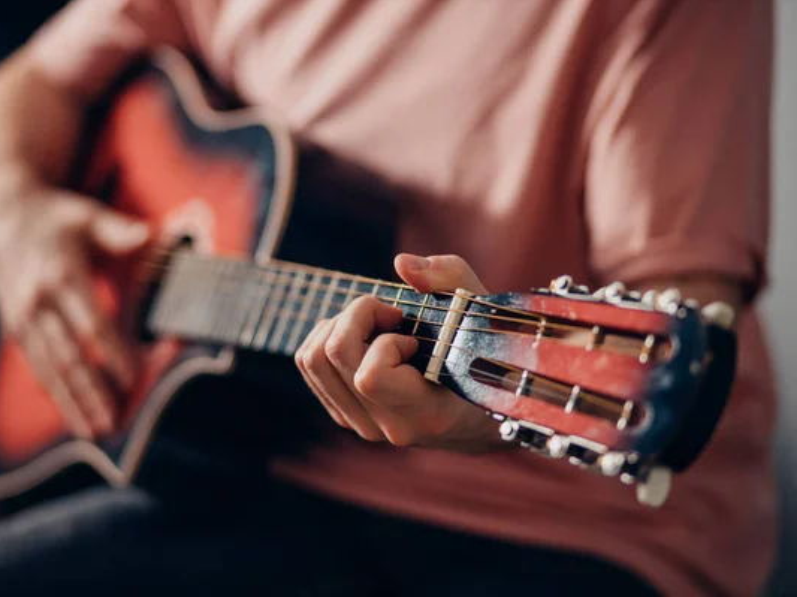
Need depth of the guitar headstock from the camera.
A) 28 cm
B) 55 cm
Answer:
B)
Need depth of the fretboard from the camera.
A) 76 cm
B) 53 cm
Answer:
A)
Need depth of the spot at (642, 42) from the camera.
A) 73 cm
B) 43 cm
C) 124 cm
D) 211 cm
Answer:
A)
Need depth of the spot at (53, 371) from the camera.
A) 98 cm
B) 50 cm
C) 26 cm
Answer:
A)
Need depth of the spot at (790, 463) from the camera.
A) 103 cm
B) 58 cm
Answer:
A)
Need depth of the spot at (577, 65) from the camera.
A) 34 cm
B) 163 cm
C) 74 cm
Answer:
C)
